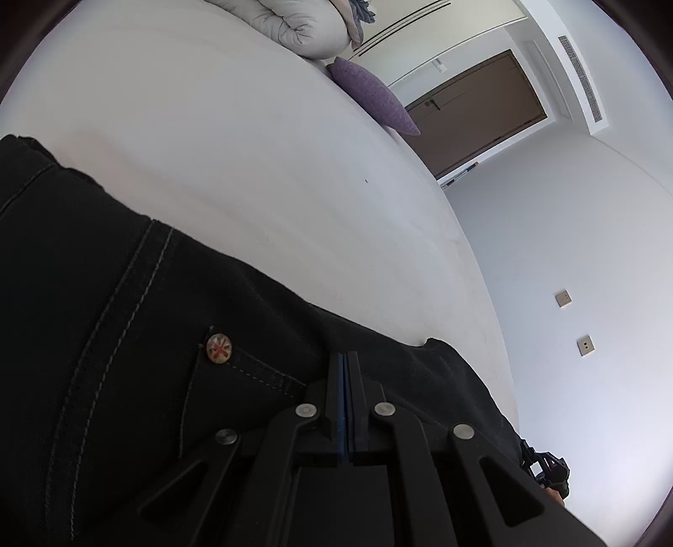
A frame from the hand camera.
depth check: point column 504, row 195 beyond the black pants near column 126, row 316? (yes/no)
Yes.
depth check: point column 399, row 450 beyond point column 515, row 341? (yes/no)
No.
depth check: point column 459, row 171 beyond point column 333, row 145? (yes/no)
Yes.
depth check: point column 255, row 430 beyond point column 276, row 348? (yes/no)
No.
